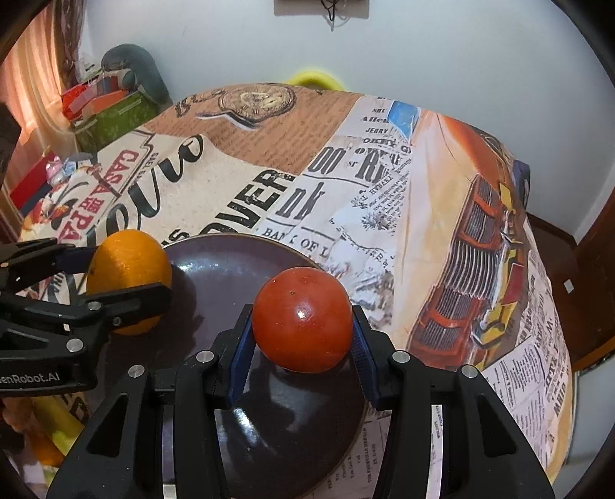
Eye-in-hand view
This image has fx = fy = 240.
Q1. Give me the depth of pixel (x=429, y=195). I need it in centimeters.
A1. Roughly 21.2 cm.

Q2. camera distance: the tomato at pixel (x=303, y=321) less than pixel (x=225, y=281)? Answer yes or no.
A2. Yes

Q3. Relative to pixel (x=332, y=339), how far back does pixel (x=160, y=88) sit? I need it in centimeters.
A3. Around 84.8 cm, I think.

